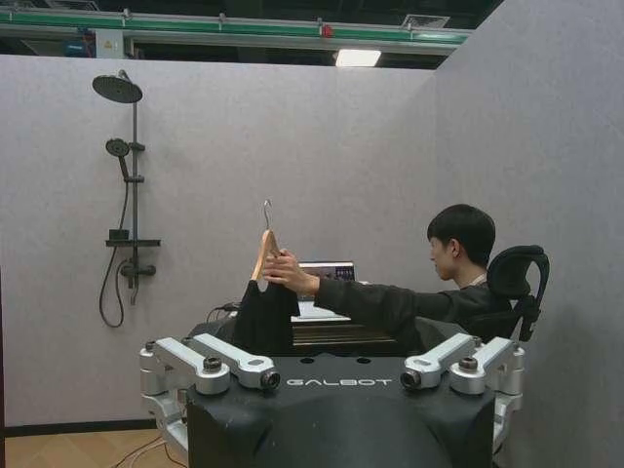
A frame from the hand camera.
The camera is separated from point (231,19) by 150.5in.
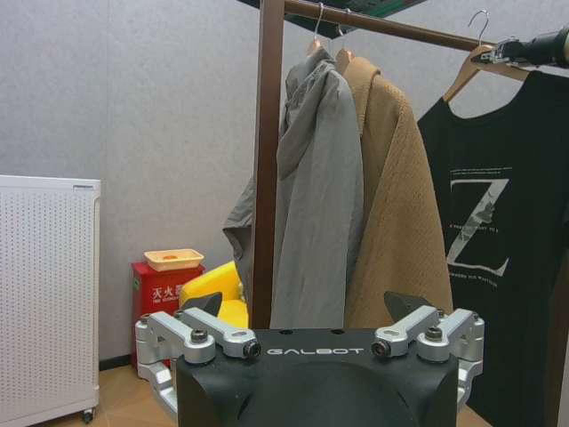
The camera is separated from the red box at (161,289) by 73.7in.
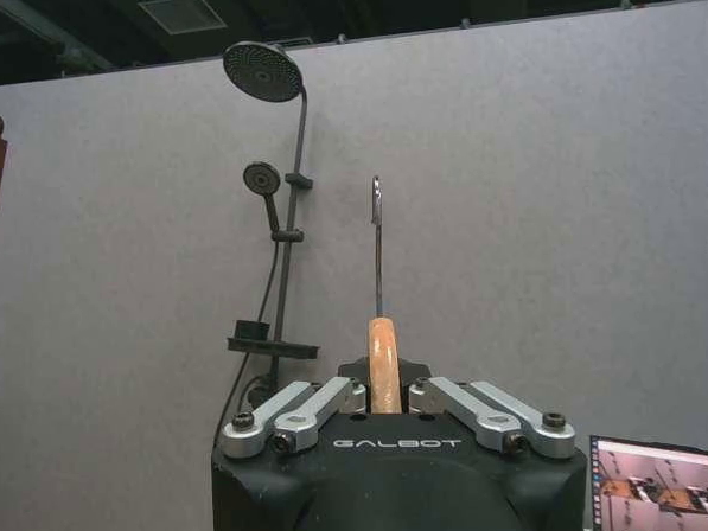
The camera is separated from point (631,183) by 50.3in.
